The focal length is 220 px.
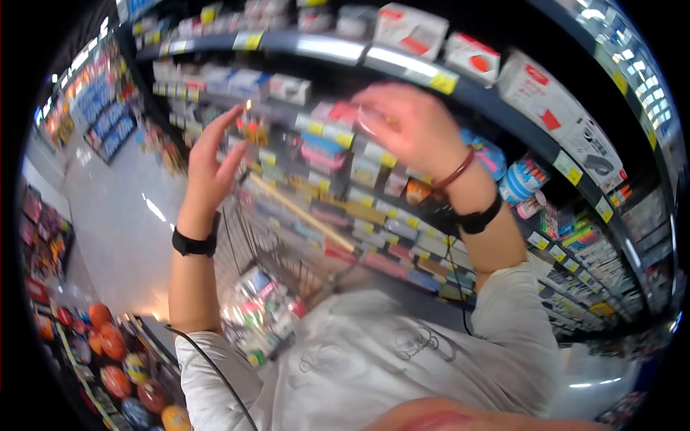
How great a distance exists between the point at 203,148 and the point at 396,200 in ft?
2.192

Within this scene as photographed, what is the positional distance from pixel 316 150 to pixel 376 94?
477 millimetres

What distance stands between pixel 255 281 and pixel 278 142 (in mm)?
669

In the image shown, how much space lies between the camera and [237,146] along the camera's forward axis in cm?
23.2

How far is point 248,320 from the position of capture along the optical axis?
0.882 metres

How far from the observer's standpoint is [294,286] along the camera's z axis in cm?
102.5

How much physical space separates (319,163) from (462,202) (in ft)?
1.833

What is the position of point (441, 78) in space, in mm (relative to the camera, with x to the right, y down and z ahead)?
(141, -233, 292)

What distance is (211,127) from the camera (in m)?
0.221

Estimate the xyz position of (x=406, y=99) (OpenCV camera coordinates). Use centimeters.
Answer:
(5.1, -12.1, 19.7)

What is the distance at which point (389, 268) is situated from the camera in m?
1.300

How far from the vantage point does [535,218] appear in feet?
1.608

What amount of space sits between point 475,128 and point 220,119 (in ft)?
1.740

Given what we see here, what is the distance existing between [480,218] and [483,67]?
27.3 cm

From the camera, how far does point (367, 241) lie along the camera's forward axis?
1161mm

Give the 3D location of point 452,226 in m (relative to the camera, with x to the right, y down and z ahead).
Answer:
(0.135, 0.011, 0.289)

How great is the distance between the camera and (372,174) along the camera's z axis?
2.297ft

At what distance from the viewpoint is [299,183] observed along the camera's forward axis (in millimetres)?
924
